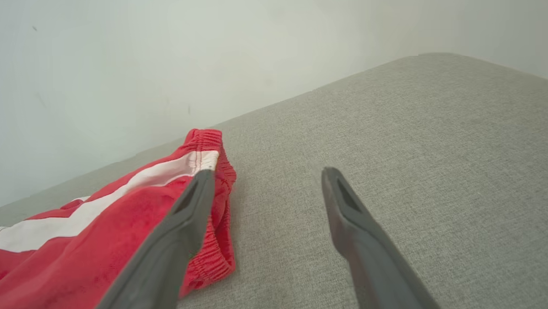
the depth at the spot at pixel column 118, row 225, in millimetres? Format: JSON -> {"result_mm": 197}
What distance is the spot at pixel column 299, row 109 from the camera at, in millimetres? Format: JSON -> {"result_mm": 382}
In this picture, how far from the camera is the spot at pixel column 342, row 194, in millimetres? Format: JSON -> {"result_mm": 96}
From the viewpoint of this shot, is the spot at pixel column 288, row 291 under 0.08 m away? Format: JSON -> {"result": false}
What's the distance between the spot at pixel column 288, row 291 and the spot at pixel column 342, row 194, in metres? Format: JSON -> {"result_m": 0.103}
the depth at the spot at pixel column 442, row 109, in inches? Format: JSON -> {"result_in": 10.9}
